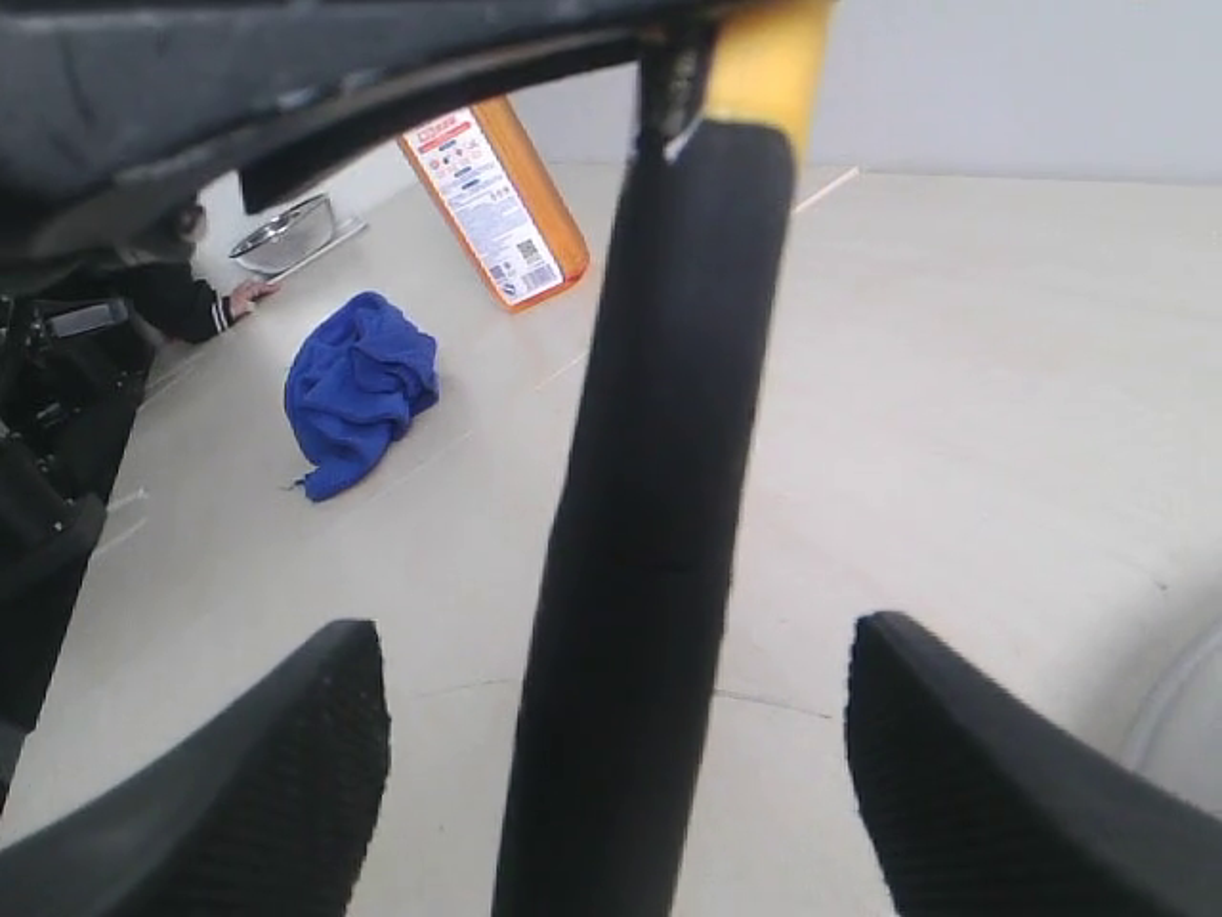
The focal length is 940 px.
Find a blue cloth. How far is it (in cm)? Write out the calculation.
Pixel: (363, 377)
Edges: (299, 444), (413, 326)
Apparent span = √((413 - 299)² + (444 - 326)²) = 164 px
Real span ≈ 13.8 cm
Depth = focal length × real span / apparent span = 940 × 13.8 / 164 = 79.1 cm
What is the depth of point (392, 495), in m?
0.652
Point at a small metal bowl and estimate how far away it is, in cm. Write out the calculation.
Pixel: (291, 237)
Edges: (243, 267), (334, 210)
Apparent span = √((334 - 243)² + (267 - 210)²) = 107 px
Real span ≈ 20.3 cm
Depth = focal length × real span / apparent span = 940 × 20.3 / 107 = 178.3 cm
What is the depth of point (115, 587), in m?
0.773
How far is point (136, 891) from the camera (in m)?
0.063
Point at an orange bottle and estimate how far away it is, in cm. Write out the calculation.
Pixel: (485, 176)
Edges: (453, 228), (549, 176)
Apparent span = √((549 - 453)² + (228 - 176)²) = 109 px
Real span ≈ 9.6 cm
Depth = focal length × real span / apparent span = 940 × 9.6 / 109 = 82.8 cm
